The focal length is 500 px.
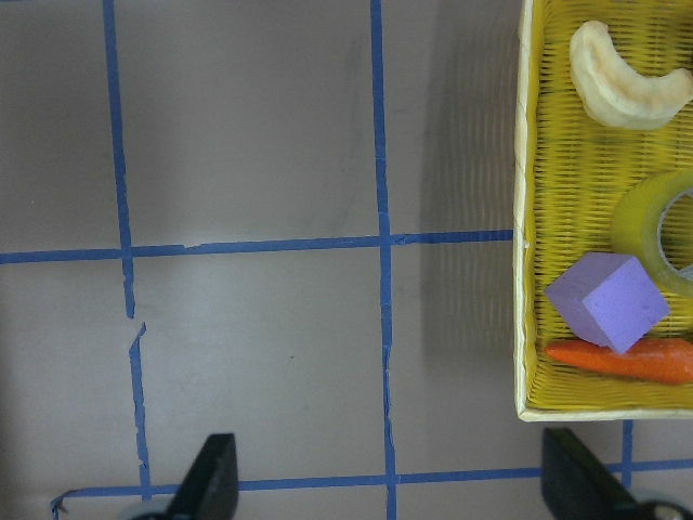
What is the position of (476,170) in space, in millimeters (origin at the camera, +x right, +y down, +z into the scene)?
(119, -84, 462)

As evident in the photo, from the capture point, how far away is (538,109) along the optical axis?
452mm

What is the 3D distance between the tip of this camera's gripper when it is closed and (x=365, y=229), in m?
0.32

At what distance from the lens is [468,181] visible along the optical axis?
46.3 cm

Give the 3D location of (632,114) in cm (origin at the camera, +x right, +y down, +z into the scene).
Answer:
(23.3, -12.1, 41.0)

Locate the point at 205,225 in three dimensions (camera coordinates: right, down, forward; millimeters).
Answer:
(-132, -33, 466)

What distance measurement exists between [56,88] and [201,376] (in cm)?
29.5

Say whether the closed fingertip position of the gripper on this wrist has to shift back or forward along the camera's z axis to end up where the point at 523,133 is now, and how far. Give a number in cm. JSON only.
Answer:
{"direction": "forward", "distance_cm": 23.3}

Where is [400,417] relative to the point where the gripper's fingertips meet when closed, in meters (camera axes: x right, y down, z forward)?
(0.038, 0.094, 0.328)

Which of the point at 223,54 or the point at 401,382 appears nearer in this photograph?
the point at 223,54

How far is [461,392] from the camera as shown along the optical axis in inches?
19.12

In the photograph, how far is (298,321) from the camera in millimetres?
477

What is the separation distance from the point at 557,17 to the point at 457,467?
1.404 feet

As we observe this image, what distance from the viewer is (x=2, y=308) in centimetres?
47.4

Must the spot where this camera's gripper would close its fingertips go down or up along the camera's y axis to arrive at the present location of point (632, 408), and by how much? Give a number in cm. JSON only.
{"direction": "down", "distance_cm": 6.3}

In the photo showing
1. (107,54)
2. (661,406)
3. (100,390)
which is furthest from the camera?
(100,390)

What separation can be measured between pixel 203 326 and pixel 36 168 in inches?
8.26

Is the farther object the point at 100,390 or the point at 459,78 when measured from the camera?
the point at 100,390

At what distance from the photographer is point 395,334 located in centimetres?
47.9

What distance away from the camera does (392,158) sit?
0.46m

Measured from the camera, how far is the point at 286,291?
0.47m

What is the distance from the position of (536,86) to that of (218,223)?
1.009 ft

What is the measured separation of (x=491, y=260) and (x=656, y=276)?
13.5 cm

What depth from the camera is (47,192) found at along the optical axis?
1.515 feet

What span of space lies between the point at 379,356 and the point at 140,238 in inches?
9.85

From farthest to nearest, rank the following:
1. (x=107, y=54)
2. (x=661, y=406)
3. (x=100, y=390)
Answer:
(x=100, y=390) > (x=107, y=54) > (x=661, y=406)
